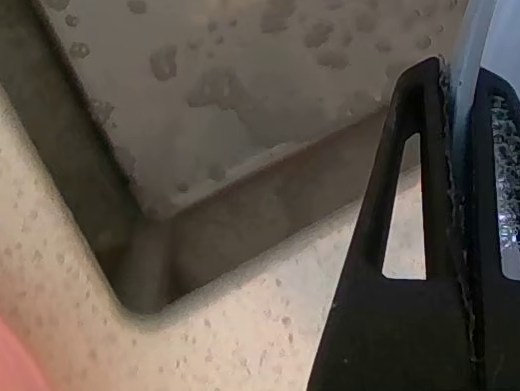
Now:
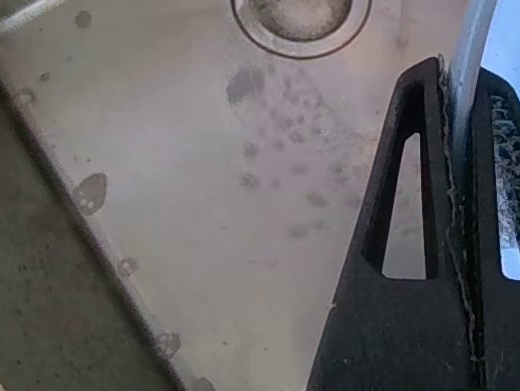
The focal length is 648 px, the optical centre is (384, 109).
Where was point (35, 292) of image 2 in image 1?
[2, 24]
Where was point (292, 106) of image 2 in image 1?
out of view
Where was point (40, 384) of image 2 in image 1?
[28, 102]
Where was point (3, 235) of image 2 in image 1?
out of view
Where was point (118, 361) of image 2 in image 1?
[67, 111]
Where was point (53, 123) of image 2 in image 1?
out of view
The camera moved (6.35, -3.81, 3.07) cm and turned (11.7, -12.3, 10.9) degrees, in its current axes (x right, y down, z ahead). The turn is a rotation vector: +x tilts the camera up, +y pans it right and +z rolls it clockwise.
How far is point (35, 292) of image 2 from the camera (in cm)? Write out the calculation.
Match in image 1: (2, 24)
Lens distortion: small
With the camera's turn undone = (2, 24) rotated by (-11.7, 12.3, -10.9) degrees = (173, 213)
Disparity in x = 173 - 35 = 138 px
Pixels from centre = 173 - 384 = -211 px
Depth = (focal length * move right - pixels from centre * move ahead) / disparity = (648 * 6.35 - (-211) * 3.07) / 138 = (4114.8 - (-647.77)) / 138 = 4762.57 / 138 = 34.5 cm
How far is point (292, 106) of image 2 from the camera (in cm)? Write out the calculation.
Match in image 1: out of view, so can't triangulate
Depth by eye ~ 51.7 cm
